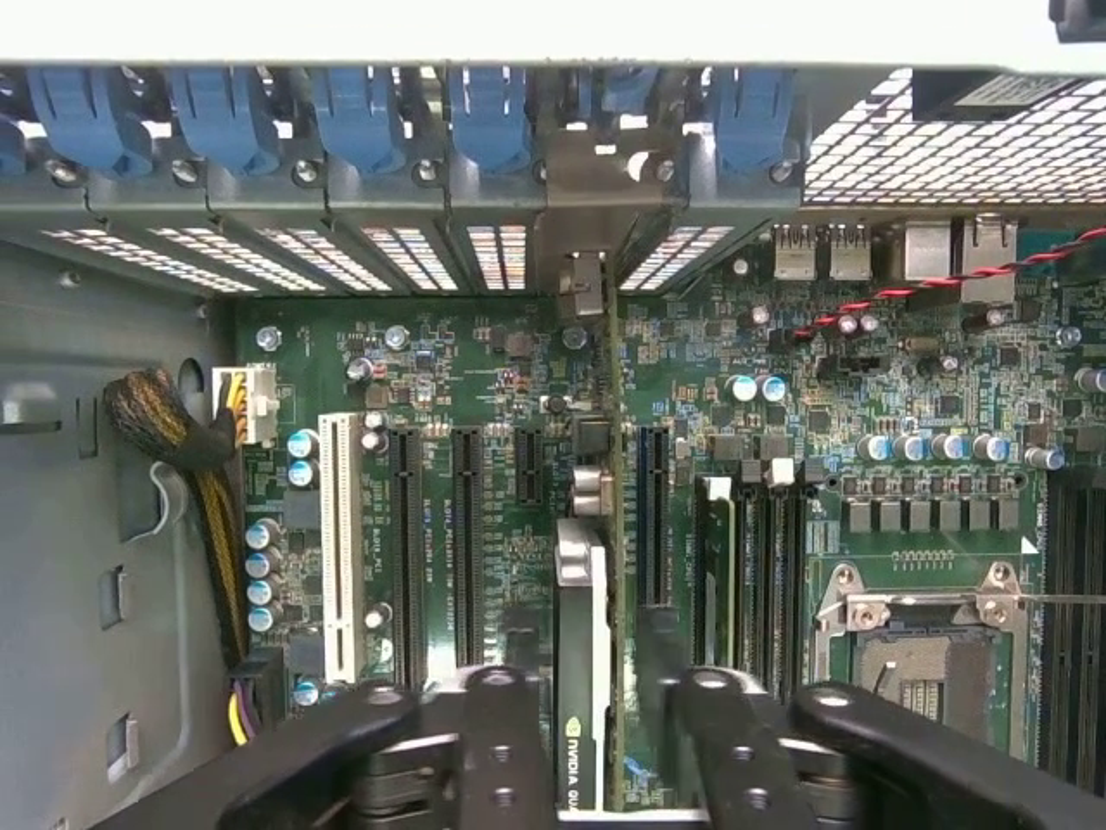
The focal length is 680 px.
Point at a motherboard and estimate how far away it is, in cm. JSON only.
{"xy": [835, 497], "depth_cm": 23.2}
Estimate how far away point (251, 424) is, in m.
0.203
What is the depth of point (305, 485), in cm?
21.9
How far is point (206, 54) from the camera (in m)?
0.074
